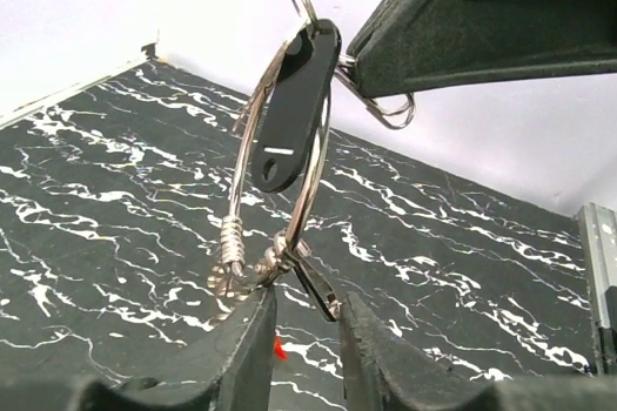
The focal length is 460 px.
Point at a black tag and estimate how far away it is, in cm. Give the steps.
Pixel: (294, 109)
Edge pixels: (267, 192), (325, 20)
Apparent size = sqrt((325 - 267)**2 + (192 - 20)**2) = 182 px
True size ~ 4.9 cm
Distance = focal length * true size / apparent size = 460 * 4.9 / 182 = 12.4 cm
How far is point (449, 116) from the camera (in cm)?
68.0
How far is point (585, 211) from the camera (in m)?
0.67
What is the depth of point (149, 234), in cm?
45.8
